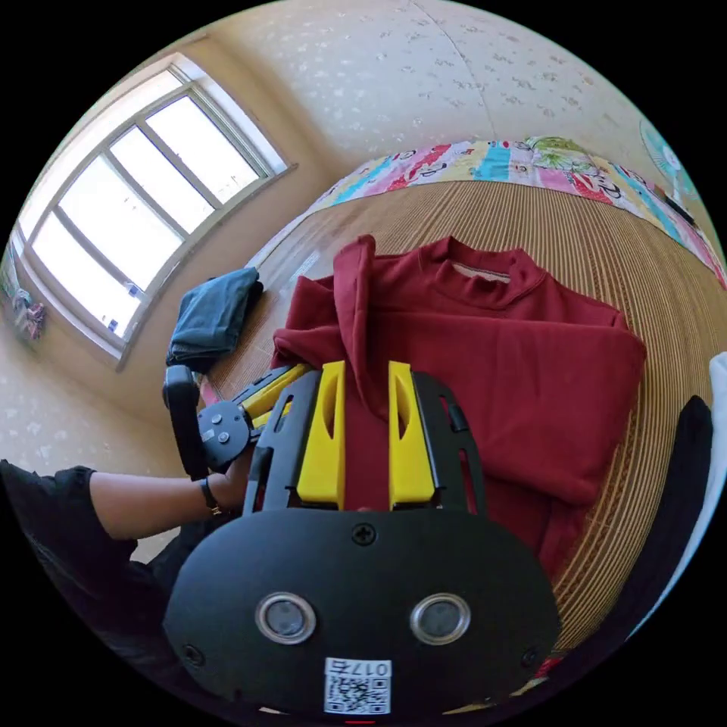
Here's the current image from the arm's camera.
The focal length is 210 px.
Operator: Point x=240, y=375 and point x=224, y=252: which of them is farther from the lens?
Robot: point x=224, y=252
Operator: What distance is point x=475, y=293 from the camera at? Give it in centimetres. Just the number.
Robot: 28
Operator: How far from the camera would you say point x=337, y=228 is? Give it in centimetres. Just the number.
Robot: 66
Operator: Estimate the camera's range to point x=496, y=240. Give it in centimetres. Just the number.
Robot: 33
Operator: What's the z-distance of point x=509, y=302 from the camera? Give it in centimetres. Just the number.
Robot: 25
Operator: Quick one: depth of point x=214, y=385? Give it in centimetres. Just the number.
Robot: 53
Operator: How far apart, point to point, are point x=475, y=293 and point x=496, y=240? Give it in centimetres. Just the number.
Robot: 18
